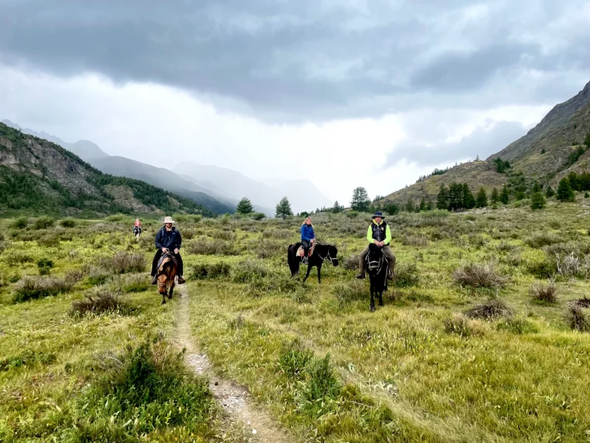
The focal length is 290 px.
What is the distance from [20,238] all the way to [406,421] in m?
31.8

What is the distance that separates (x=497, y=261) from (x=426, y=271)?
11.3ft

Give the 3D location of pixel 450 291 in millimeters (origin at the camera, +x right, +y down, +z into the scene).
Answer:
(5383, 2406, 10047)

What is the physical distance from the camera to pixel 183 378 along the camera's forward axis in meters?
4.73

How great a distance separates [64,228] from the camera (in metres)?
30.7

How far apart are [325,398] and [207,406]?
1.73 m

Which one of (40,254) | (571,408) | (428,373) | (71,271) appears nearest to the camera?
(571,408)

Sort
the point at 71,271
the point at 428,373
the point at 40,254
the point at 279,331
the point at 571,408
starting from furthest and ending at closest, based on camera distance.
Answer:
the point at 40,254 → the point at 71,271 → the point at 279,331 → the point at 428,373 → the point at 571,408

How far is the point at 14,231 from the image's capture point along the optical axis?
27.0 meters

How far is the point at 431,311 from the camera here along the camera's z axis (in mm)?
7797

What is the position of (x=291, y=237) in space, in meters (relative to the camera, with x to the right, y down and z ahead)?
(-0.31, 1.43, 26.42)

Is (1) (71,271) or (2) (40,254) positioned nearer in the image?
(1) (71,271)

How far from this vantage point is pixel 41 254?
17.4 meters

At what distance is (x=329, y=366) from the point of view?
5.07 meters

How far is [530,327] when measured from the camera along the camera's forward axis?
20.7ft

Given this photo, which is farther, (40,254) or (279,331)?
(40,254)

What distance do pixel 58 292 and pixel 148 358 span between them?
8784mm

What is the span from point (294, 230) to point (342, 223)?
7417 mm

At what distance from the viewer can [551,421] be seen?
3428 millimetres

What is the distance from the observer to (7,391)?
431 centimetres

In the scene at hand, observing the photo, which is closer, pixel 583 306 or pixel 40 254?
pixel 583 306

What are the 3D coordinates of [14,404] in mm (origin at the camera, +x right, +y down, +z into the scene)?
(-3922, 2555, 4066)

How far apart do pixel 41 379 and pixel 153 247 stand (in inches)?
680
